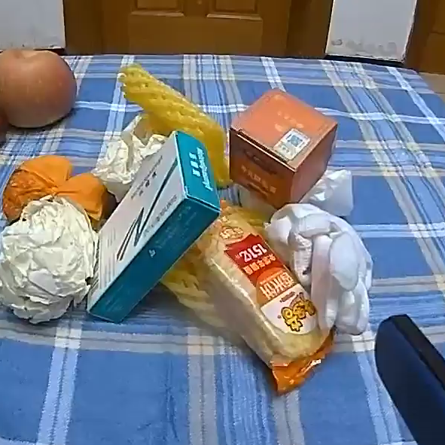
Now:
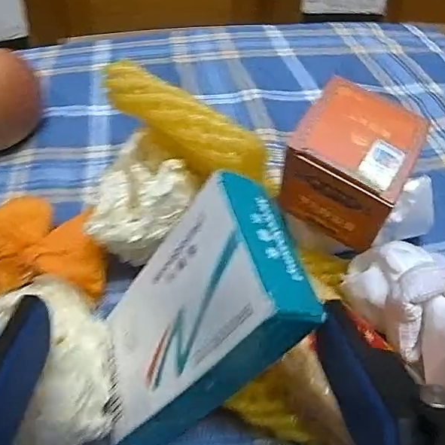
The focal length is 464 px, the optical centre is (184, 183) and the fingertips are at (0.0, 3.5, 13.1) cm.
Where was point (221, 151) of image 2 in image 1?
[191, 128]
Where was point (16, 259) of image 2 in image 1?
[42, 193]
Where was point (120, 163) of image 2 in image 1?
[123, 136]
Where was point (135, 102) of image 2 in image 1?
[140, 93]
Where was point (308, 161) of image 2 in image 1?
[243, 138]
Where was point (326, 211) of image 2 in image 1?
[257, 177]
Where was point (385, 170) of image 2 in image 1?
[293, 147]
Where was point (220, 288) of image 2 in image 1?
[163, 191]
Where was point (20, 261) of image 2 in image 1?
[45, 195]
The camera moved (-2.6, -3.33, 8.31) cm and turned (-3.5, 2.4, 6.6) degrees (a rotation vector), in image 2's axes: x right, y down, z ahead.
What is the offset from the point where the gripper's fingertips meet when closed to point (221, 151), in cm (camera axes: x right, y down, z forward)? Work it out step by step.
Same point in image 1: (191, 128)
Lens distortion: small
Corrected for the turn = (191, 128) rotated by (3.5, -2.4, -6.6) degrees = (163, 100)
Shift in x = 163 - 221 = -58 px
Pixels from centre = 163 - 184 = -21 px
Depth = (focal length · move right - pixels from centre · move ahead) / shift = (464 · (-2.6) - (-21) · 8.31) / (-58) = (-1206.4 - (-174.51)) / (-58) = -1031.89 / (-58) = 17.8 cm
Right of the camera = (x - centre x) · depth / focal length = (221 - 184) · 17.8 / 464 = 1.4 cm
Down from the camera = (y - centre y) · depth / focal length = (151 - 183) · 17.8 / 464 = -1.2 cm
From the fingertips = (right, down, depth) - fingertips = (1.4, -1.2, 17.8) - (0.0, 3.5, 13.1) = (1.4, -4.7, 4.7) cm
Between the fingers? no
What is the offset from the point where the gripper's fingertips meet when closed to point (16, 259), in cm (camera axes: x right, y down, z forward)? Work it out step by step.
Same point in image 1: (42, 193)
Lens distortion: significant, but it mostly cancels in the depth
Corrected for the turn = (42, 193) rotated by (3.5, -2.4, -6.6) degrees = (21, 182)
Shift in y = 182 - 259 = -77 px
Pixels from centre = 182 - 183 = -1 px
Depth = (focal length · move down - pixels from centre · move ahead) / shift = (464 · (-3.33) - (-1) · 8.31) / (-77) = (-1545.12 - (-8.31)) / (-77) = -1536.81 / (-77) = 20.0 cm
Right of the camera ≈ -7.7 cm
Down from the camera ≈ 3.4 cm
From the fingertips = (right, down, depth) - fingertips = (-7.7, 3.4, 20.0) - (0.0, 3.5, 13.1) = (-7.7, -0.1, 6.9) cm
Between the fingers? no
